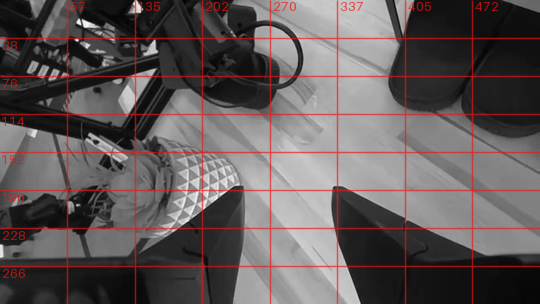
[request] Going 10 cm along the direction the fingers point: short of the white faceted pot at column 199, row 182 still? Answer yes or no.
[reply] Yes
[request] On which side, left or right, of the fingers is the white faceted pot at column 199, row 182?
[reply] Left
